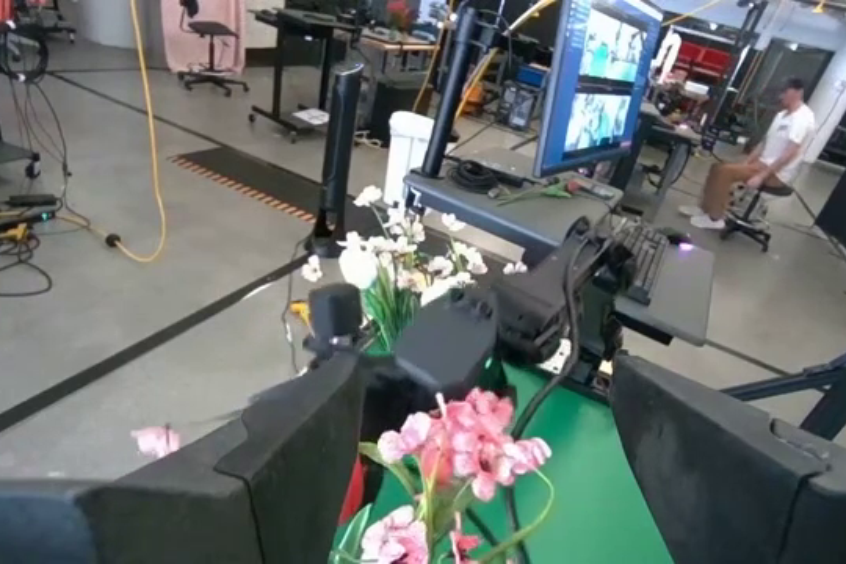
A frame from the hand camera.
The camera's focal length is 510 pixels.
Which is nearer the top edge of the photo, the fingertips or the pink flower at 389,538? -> The fingertips
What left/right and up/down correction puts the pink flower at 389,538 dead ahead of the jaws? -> Left: 41 mm; down: 169 mm
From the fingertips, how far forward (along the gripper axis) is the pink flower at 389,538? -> Roughly 117 mm
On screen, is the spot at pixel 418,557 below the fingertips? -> Yes
